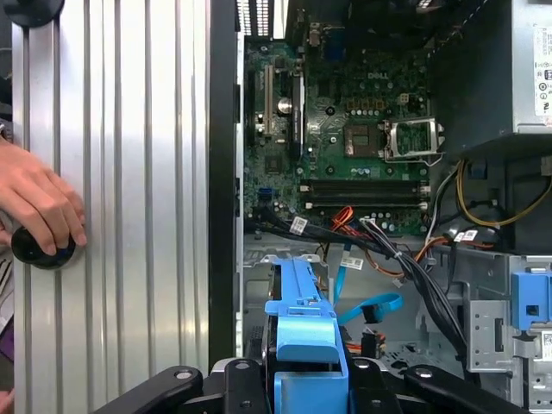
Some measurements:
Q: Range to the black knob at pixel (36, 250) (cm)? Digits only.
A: 38.8
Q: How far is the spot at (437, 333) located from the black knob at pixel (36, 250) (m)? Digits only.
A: 0.482
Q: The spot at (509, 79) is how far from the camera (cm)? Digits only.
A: 29.7
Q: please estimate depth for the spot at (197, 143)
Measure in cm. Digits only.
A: 44.6
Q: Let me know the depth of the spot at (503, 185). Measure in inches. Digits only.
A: 17.3
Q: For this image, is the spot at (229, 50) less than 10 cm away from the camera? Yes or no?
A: no
